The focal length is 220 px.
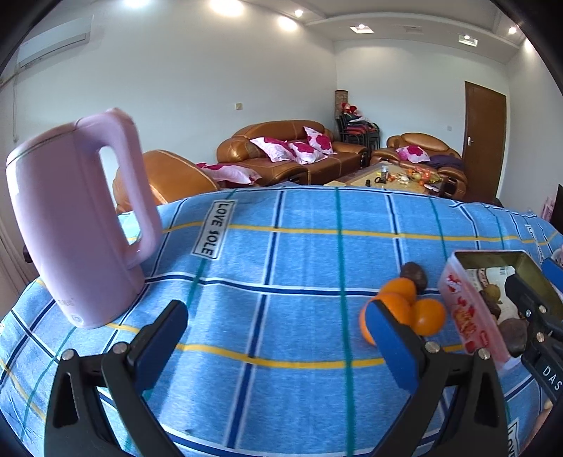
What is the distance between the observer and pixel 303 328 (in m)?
0.18

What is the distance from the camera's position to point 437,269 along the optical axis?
21.5 centimetres

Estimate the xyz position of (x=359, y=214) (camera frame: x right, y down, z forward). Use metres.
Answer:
(0.110, -0.034, 0.266)

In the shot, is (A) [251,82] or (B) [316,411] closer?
(B) [316,411]

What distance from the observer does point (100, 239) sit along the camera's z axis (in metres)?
0.17

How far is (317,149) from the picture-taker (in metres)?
2.42

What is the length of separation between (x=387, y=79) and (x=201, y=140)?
3.52m

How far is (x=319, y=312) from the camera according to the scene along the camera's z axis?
19.1 cm

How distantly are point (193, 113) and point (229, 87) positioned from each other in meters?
0.59

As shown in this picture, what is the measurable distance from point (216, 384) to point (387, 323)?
0.13 metres

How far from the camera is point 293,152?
2.22 m

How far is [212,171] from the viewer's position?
1261 millimetres

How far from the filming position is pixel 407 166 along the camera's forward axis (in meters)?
2.39

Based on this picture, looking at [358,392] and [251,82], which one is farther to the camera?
[251,82]

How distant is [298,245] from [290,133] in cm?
272.5

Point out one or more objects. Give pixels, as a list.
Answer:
- smooth pink plastic kettle [74,225]

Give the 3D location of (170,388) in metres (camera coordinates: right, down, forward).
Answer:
(-0.082, 0.115, 0.124)

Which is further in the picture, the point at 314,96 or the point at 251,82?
the point at 314,96
